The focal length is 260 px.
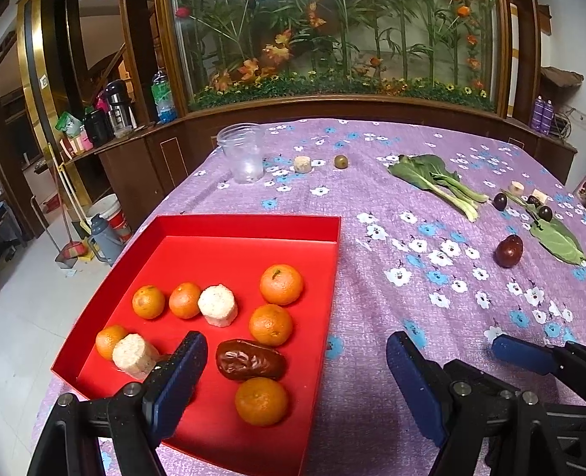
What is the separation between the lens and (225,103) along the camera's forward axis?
1.250m

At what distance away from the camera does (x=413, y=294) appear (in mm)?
215

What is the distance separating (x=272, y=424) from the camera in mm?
132

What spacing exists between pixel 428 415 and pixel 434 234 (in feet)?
0.831

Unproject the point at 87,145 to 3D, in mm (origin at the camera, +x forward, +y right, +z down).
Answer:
(1220, -1310, -633)

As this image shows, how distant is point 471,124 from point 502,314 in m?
1.382

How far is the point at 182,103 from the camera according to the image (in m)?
1.231

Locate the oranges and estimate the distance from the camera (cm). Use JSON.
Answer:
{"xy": [281, 284], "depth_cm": 20.9}

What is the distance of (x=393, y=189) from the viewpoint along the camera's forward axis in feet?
1.173

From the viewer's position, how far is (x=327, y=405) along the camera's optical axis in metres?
0.151

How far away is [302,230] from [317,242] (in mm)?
21

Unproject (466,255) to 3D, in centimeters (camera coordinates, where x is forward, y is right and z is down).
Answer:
(24.5, 19.3, 1.5)

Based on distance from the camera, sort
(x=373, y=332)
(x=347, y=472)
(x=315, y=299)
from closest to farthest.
(x=347, y=472) < (x=373, y=332) < (x=315, y=299)

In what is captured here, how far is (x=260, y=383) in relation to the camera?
0.470ft

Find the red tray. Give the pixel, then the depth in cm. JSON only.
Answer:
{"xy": [252, 227], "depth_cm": 29.0}

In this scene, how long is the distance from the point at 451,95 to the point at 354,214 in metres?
1.315

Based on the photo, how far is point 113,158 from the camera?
1.266 metres

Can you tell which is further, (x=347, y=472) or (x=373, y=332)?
(x=373, y=332)

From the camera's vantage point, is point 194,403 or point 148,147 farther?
point 148,147
